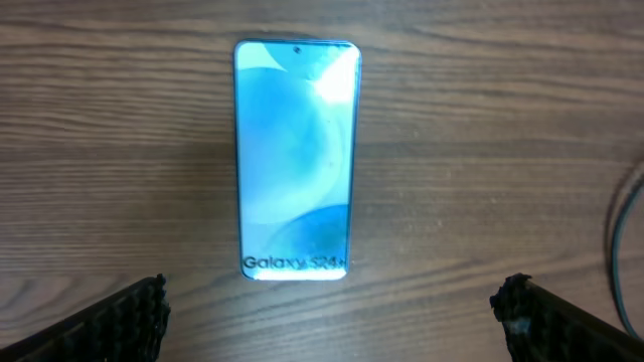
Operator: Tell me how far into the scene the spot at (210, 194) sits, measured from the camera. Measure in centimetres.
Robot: 21.9cm
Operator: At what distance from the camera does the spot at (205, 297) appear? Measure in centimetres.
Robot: 24.0cm
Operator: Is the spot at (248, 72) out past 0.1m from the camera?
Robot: yes
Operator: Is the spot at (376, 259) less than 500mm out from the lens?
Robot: yes
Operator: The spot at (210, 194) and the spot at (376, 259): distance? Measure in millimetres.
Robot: 128mm
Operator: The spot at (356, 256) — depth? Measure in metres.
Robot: 0.241m
